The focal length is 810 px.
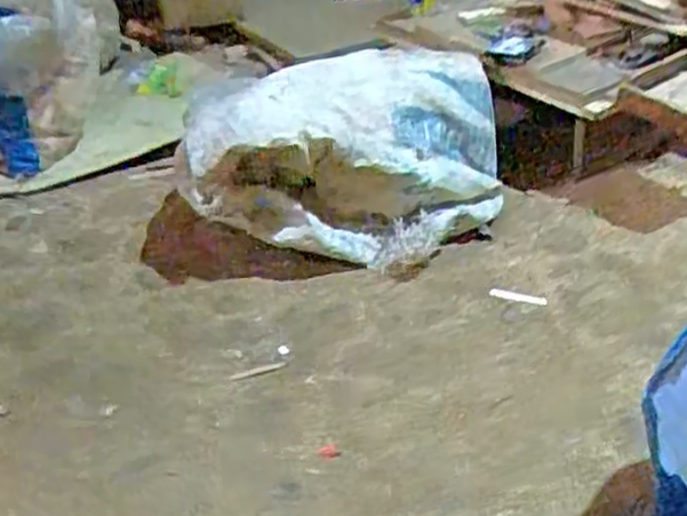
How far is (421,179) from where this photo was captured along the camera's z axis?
43.30 inches

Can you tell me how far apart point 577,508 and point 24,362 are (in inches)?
25.93

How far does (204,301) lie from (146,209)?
0.812 ft

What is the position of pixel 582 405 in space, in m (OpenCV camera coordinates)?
(0.265, 0.164, 0.898)

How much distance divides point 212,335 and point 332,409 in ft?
0.625

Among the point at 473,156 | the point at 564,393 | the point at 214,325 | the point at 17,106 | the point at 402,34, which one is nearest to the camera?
the point at 564,393

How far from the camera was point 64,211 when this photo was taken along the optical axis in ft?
4.266

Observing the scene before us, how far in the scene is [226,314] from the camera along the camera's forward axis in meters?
1.039

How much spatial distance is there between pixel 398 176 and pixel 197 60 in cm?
95.5

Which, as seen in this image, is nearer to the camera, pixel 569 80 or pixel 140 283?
pixel 140 283

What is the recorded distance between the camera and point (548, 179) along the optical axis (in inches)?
51.75

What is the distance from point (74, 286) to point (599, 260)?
696 mm

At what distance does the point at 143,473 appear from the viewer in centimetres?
81.6

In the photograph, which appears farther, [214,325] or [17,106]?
[17,106]

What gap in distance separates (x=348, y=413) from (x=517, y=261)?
1.165ft

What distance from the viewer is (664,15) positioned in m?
1.161

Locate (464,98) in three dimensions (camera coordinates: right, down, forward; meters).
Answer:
(0.174, -0.228, 1.167)

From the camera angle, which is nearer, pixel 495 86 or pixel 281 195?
pixel 281 195

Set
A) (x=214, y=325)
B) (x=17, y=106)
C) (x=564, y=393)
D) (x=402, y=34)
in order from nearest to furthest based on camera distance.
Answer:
(x=564, y=393) → (x=214, y=325) → (x=17, y=106) → (x=402, y=34)

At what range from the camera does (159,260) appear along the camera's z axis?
1.156 m

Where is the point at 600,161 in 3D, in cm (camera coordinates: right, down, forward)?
(40.5, -15.1, 127.7)

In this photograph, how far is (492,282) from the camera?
3.583 ft

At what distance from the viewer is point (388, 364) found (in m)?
0.966
